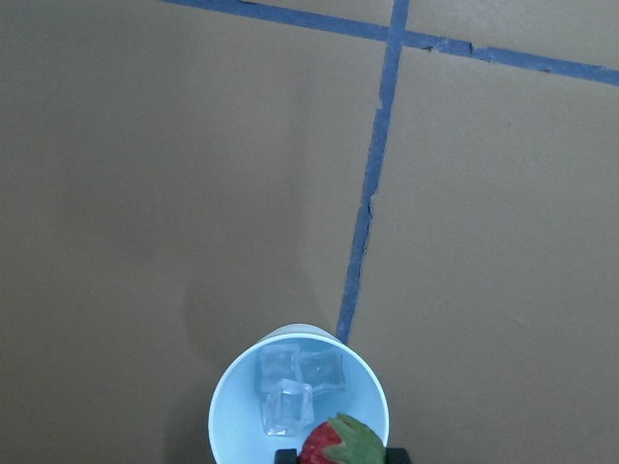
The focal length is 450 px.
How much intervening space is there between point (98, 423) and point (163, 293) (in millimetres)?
88

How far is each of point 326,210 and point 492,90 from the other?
12.9cm

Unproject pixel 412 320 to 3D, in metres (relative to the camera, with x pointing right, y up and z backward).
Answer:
(0.063, -0.053, -0.278)

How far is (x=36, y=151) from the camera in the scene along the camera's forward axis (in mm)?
273

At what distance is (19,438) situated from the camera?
0.269 meters

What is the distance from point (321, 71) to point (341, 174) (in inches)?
2.58

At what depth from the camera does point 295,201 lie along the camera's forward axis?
0.277m

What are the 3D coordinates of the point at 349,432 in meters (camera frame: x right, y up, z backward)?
(0.015, -0.074, -0.168)

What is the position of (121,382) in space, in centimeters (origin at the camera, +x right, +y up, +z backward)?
(-11.4, -8.9, -27.2)

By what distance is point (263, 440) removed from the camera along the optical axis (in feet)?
0.793

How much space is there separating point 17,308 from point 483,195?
29.3cm

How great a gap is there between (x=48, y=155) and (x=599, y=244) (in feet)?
1.133

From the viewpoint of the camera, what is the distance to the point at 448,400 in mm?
278

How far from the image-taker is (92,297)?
0.893 ft

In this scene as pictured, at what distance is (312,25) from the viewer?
0.918ft

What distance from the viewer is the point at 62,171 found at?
273mm

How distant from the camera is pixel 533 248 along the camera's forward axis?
28.1 cm

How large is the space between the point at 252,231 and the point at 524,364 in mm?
188
